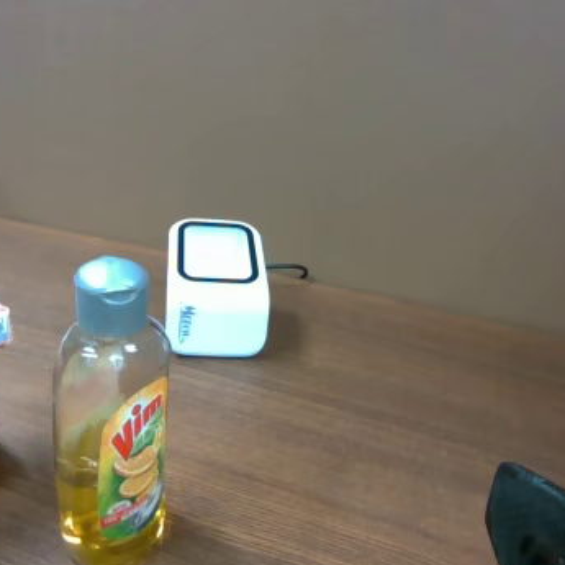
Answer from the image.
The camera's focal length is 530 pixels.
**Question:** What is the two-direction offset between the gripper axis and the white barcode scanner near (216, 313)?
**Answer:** Left by 1.5 centimeters / down by 13.3 centimeters

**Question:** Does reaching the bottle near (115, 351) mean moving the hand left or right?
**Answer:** Left

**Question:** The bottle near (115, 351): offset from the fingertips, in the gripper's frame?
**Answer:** Left by 5.1 centimeters / down by 4.7 centimeters / forward by 12.6 centimeters

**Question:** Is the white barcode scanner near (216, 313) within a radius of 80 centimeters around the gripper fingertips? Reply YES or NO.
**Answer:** YES

